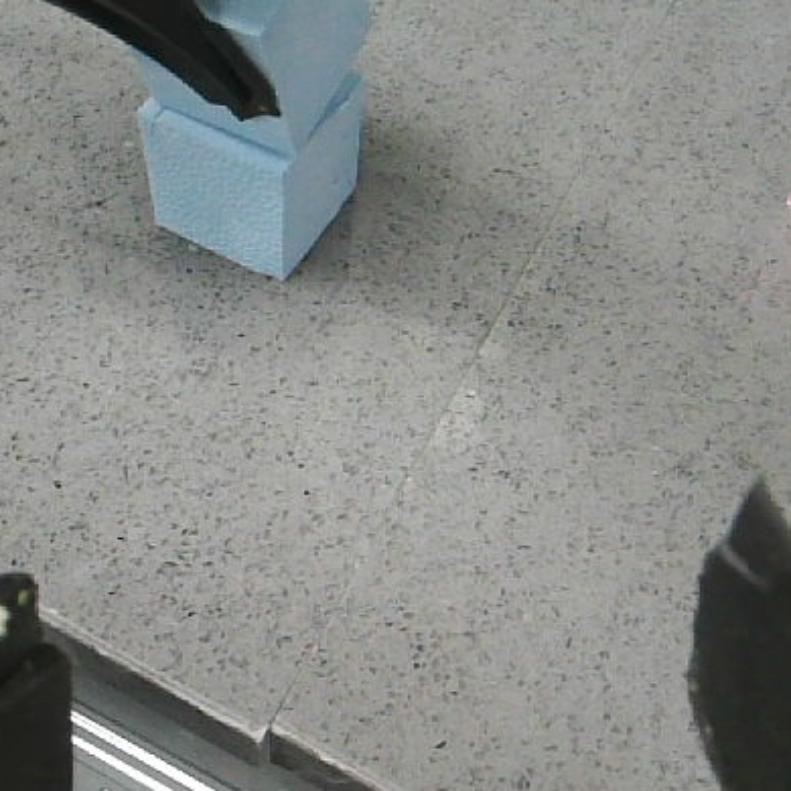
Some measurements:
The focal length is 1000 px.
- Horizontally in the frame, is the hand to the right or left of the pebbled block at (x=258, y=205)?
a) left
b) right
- b)
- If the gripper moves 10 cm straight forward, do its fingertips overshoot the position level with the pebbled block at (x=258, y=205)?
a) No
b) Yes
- a)
